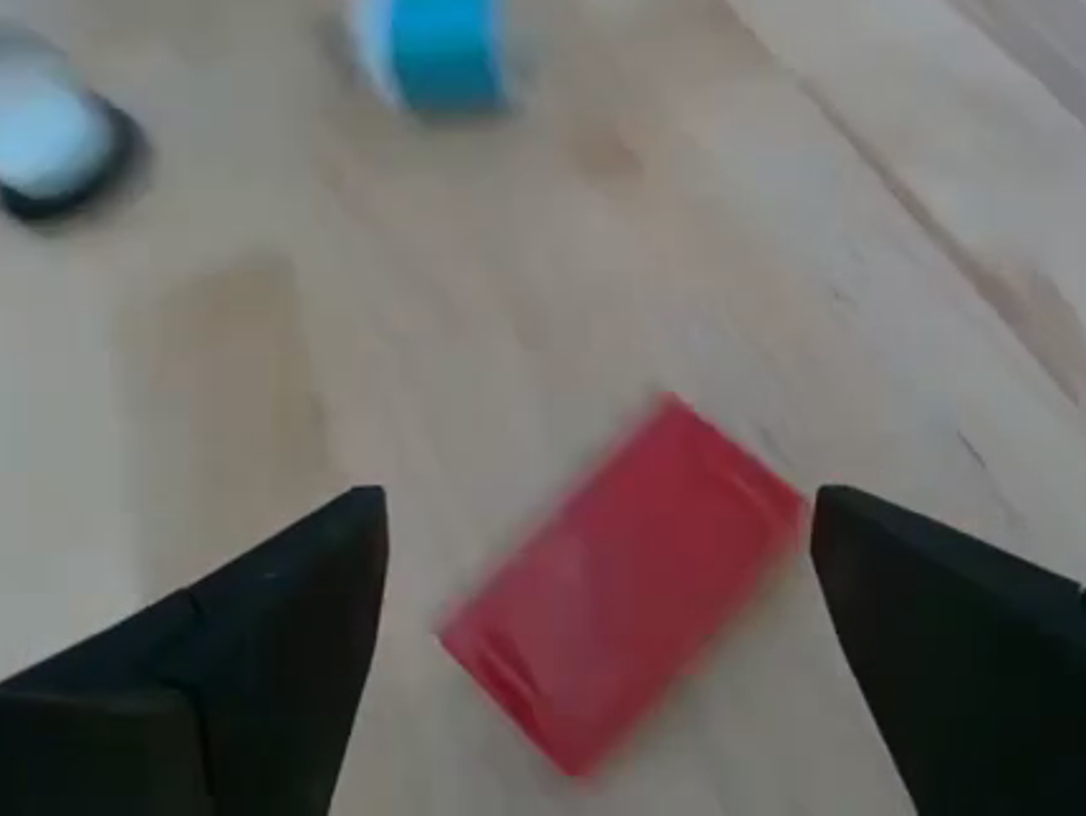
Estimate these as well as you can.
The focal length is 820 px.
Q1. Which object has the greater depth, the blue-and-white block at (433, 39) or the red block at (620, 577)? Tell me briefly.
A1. The blue-and-white block is the more distant one.

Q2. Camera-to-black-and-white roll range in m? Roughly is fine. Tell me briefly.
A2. About 0.22 m from the camera.

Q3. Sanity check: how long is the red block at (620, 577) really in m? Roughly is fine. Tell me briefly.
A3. around 0.06 m

